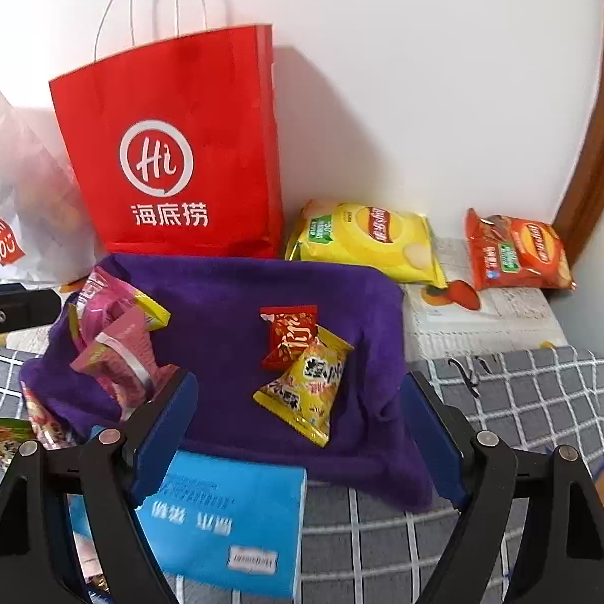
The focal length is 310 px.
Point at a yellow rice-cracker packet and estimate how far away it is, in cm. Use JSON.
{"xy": [302, 395], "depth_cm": 21.9}
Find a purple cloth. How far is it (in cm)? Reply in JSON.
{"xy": [215, 334], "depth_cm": 29.8}
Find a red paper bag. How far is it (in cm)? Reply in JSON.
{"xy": [168, 127], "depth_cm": 23.4}
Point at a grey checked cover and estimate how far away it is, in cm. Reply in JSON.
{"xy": [363, 550], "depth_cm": 16.2}
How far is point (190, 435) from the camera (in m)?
0.223
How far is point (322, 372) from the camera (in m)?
0.217
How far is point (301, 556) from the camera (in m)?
0.161
